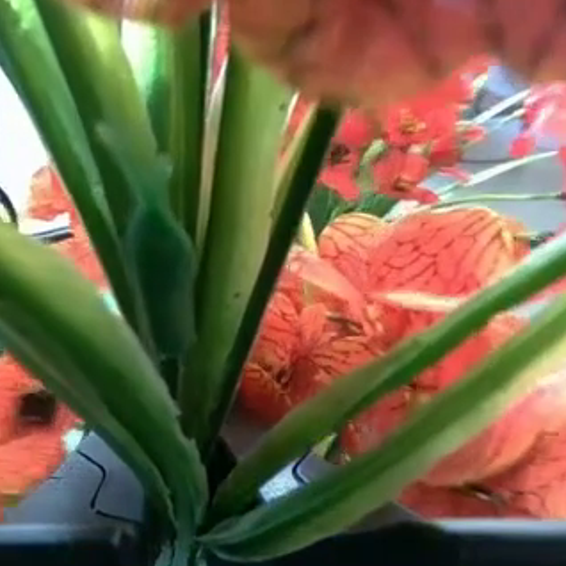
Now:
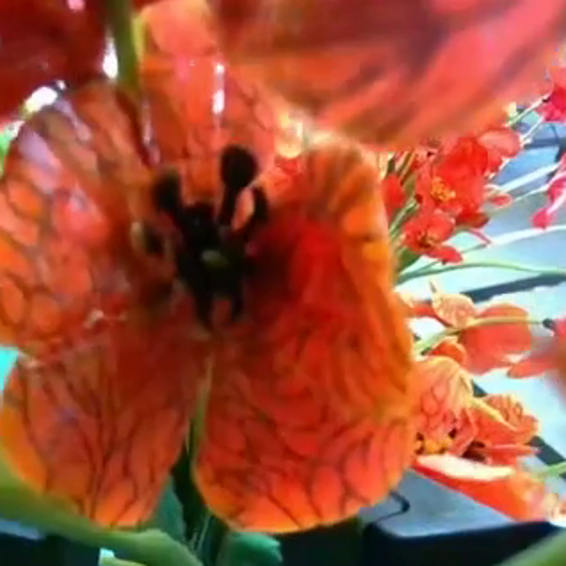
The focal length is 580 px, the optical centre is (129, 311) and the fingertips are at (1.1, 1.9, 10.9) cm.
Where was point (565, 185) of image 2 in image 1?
[541, 107]
